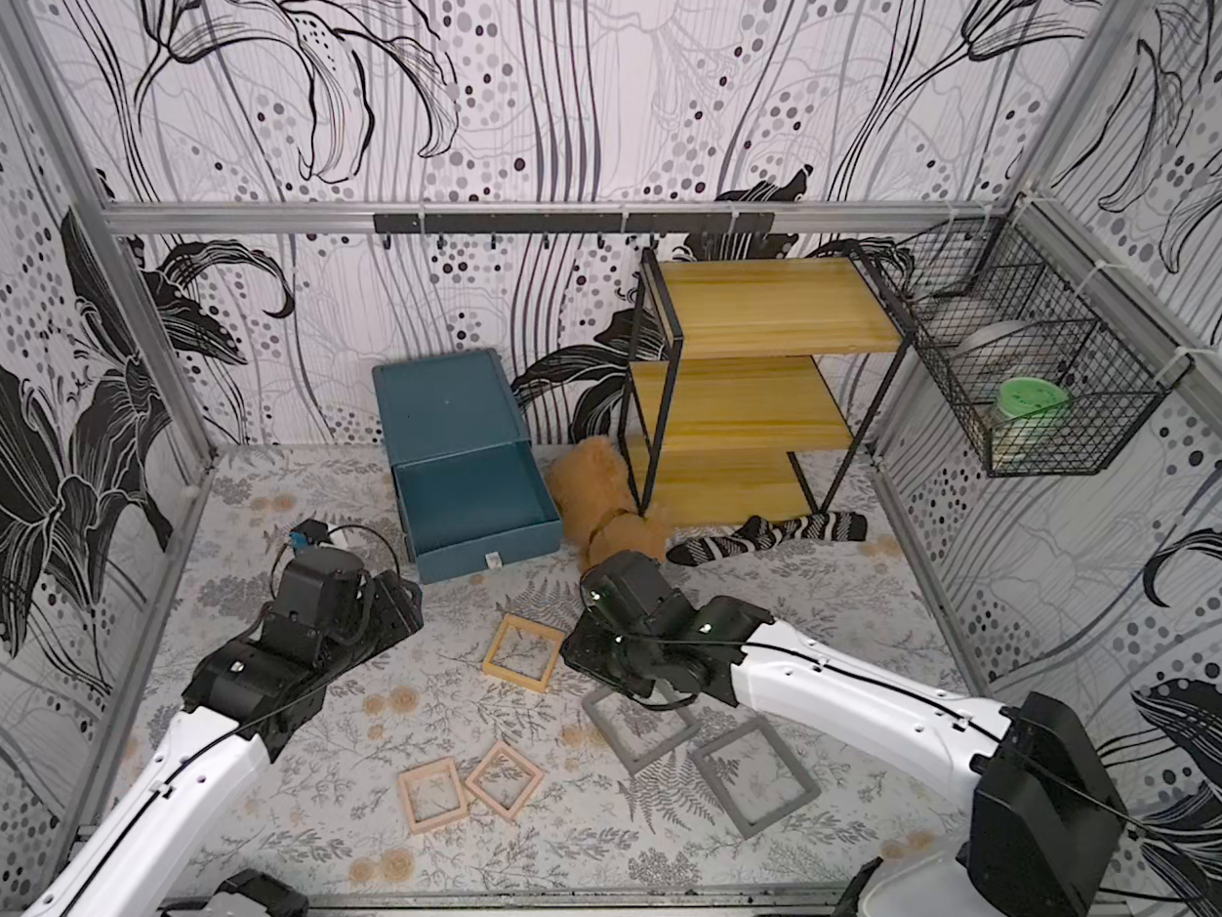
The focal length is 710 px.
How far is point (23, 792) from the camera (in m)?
0.833
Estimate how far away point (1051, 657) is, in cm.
89.4
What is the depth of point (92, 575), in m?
0.962
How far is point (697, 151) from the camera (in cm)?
89.4
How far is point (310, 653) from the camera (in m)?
0.560
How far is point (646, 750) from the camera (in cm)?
89.7
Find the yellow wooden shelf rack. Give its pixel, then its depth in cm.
(753, 388), 108.5 cm
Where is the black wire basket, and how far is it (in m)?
(1051, 364), 0.905 m
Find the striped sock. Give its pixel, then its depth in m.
(753, 532), 1.099 m
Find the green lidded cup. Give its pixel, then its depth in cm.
(1027, 424), 82.2 cm
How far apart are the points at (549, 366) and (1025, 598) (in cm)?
74.2
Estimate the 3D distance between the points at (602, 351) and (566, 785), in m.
0.645
